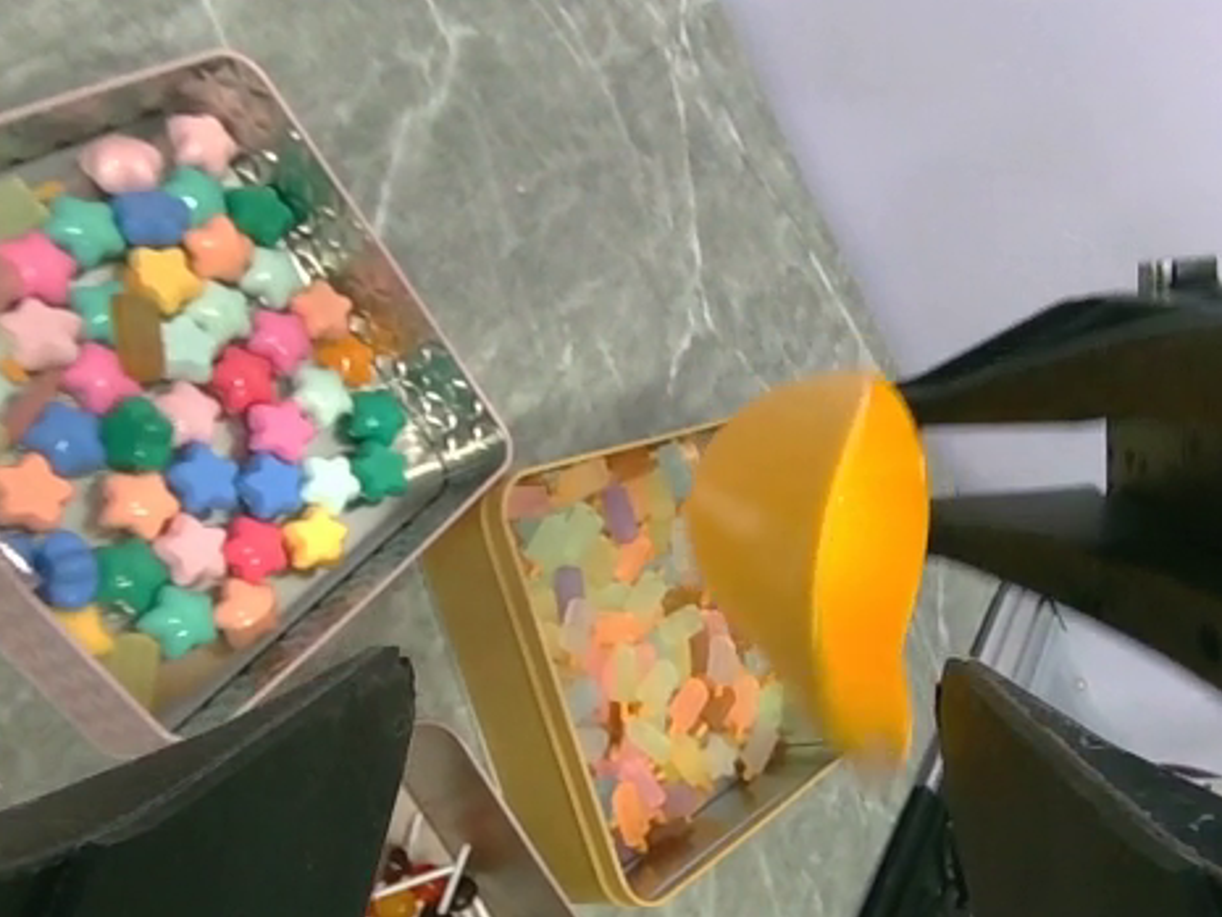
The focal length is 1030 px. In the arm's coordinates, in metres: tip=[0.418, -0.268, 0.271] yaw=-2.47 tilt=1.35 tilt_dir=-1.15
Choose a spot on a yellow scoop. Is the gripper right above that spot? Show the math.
Yellow scoop: pixel (808, 503)
Spot straight below the gripper: (95, 798)
Error right in the image ≈ 0.027 m
Error up in the image ≈ 0.036 m
Image right, in the arm's axes = (cos(yaw), sin(yaw)) = (cos(-2.47), sin(-2.47)) = (-0.783, -0.622)
Image up, in the arm's axes = (-sin(yaw), cos(yaw)) = (0.622, -0.783)
Move = error right × image right + error up × image up = 0.027 × (-0.783, -0.622) + 0.036 × (0.622, -0.783) = (0.001, -0.045) m
New position = tip + move = (0.418, -0.268) + (0.001, -0.045) = (0.419, -0.313) m
Distance to move = √(0.001² + (-0.045)²) = 0.045 m
Lined up (within 0.02 m)? 0.045 ≥ 0.02, so no
